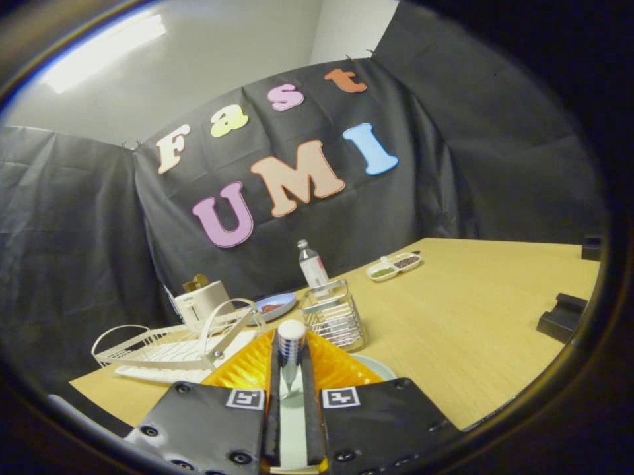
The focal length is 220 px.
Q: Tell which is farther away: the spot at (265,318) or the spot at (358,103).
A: the spot at (358,103)
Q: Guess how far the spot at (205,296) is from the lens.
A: around 0.531 m
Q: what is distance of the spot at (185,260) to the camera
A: around 0.959 m
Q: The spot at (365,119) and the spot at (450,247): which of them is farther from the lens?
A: the spot at (365,119)
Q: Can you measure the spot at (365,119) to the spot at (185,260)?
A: around 1.215 m
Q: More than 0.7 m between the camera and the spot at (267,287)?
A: yes
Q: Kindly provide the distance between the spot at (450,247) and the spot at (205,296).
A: around 0.773 m
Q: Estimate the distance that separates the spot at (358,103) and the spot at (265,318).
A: around 1.145 m
